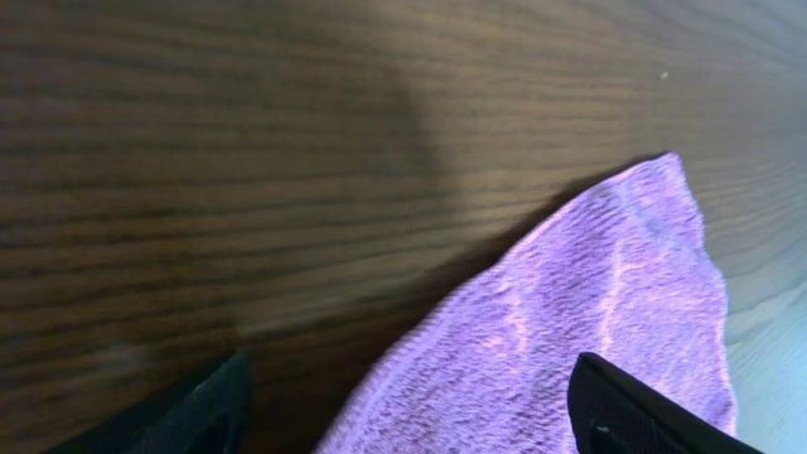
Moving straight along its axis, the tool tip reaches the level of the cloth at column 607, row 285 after 0.077 meters.
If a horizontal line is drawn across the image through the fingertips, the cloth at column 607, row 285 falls above it.
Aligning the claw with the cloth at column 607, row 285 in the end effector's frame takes 0.088 meters to the right and 0.028 meters down.
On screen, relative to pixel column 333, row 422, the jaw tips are higher.
